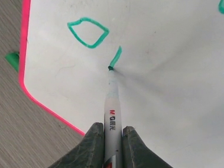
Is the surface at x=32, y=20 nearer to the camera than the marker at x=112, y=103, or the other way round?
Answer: The marker at x=112, y=103
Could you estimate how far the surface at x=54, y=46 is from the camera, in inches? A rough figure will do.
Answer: ~8 inches
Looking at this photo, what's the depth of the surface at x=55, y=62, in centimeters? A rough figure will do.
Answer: ~21 centimeters
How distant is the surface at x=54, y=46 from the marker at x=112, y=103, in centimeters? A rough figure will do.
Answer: ~7 centimeters
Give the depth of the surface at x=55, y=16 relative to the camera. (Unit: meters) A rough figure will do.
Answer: ~0.18 meters
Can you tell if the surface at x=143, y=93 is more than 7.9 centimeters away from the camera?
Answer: Yes
